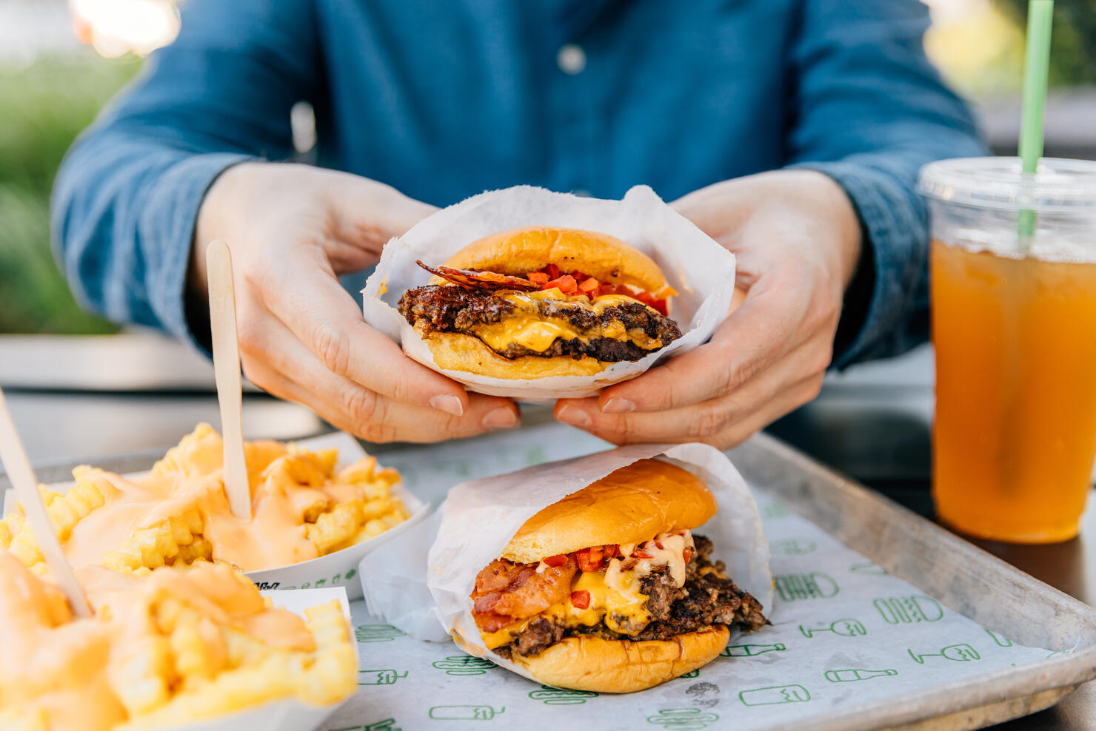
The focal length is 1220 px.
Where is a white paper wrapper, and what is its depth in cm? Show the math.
Location: (512, 507)
Opposite edges: (364, 575), (749, 493)
Span in the image = sqrt((749 - 364)^2 + (575 - 493)^2) = 394 px
True span: about 16.0 cm
Distance from the camera = focal length * true span / span in the image = 1220 * 16.0 / 394 = 49.5 cm
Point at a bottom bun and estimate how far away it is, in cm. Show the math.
Location: (623, 660)
Opposite edges: (515, 662), (726, 644)
Span in the image = sqrt((726 - 515)^2 + (662 - 644)^2) = 212 px
True span: about 7.8 cm
Distance from the camera = focal length * true span / span in the image = 1220 * 7.8 / 212 = 44.9 cm
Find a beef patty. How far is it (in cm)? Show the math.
Location: (577, 315)
Opposite edges: (399, 304), (677, 337)
Span in the image = sqrt((677 - 399)^2 + (337 - 304)^2) = 280 px
True span: about 10.5 cm
Distance from the camera = focal length * true span / span in the image = 1220 * 10.5 / 280 = 45.8 cm
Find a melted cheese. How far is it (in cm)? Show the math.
Location: (609, 592)
Opposite edges: (489, 649), (691, 546)
Span in the image = sqrt((691 - 489)^2 + (649 - 546)^2) = 227 px
True span: about 8.7 cm
Distance from the camera = focal length * true span / span in the image = 1220 * 8.7 / 227 = 46.8 cm
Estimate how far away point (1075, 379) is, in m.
0.529
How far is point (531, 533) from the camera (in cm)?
46.7
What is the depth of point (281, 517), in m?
0.501
